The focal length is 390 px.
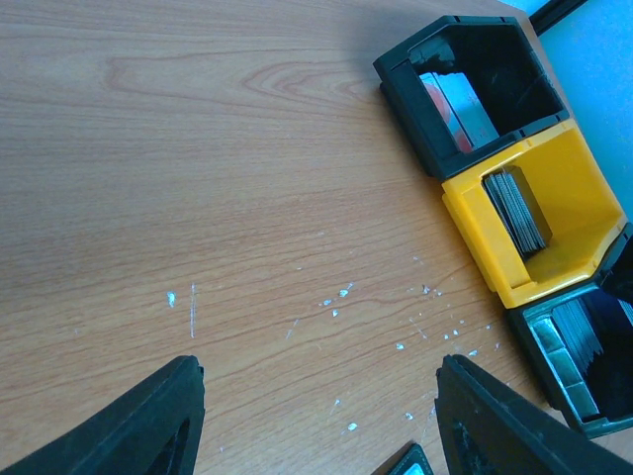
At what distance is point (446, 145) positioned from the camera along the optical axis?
32.6 centimetres

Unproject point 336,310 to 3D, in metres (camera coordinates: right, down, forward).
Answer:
(0.016, 0.048, 0.263)

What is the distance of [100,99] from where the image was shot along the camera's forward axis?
22.3 cm

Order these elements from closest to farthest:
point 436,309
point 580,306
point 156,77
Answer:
point 156,77 → point 436,309 → point 580,306

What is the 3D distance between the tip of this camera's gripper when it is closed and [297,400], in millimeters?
146

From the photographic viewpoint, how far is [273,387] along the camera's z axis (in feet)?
0.731

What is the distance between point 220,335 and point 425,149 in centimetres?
22.9

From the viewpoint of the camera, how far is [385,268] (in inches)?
11.74

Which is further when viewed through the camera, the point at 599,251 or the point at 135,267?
the point at 599,251

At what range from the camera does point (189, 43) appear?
0.269 m

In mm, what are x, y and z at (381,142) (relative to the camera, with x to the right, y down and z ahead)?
(60, -86, 343)

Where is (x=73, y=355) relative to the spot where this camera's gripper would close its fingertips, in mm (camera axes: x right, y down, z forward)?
(-113, 20, 83)

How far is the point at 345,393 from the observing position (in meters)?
0.246

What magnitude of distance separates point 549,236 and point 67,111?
0.452m

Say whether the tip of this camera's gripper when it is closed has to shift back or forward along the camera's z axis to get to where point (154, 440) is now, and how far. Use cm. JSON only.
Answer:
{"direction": "back", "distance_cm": 2.0}

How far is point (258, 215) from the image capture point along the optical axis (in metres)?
0.254

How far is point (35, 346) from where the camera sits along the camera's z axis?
0.172m

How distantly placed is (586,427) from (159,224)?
364mm

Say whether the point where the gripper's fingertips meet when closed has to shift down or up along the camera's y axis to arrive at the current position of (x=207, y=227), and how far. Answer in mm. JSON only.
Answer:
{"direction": "up", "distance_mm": 42}

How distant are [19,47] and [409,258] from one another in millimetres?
288

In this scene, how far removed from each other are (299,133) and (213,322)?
0.513 feet

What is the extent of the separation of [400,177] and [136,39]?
225mm

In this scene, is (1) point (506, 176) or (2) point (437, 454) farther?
(1) point (506, 176)

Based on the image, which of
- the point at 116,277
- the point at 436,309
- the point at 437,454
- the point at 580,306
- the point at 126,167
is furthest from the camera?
the point at 580,306

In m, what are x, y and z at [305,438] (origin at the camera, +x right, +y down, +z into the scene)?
(-0.005, 0.116, 0.223)

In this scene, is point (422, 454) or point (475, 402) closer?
point (475, 402)

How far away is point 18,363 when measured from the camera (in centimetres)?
16.7
